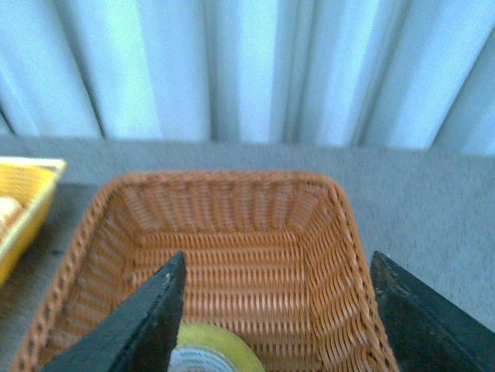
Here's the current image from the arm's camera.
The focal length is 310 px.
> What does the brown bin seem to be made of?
It seems to be made of plastic.
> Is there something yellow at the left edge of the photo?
Yes, there is.
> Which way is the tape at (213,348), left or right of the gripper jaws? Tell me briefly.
Left, that's it.
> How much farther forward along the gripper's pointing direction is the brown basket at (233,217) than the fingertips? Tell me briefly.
196 mm from the fingertips.
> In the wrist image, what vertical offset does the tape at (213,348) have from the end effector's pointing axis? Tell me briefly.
Estimate: 121 mm down.
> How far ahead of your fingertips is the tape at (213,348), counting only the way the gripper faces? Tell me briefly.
46 mm ahead.
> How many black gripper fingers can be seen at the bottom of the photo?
There are two black gripper fingers.
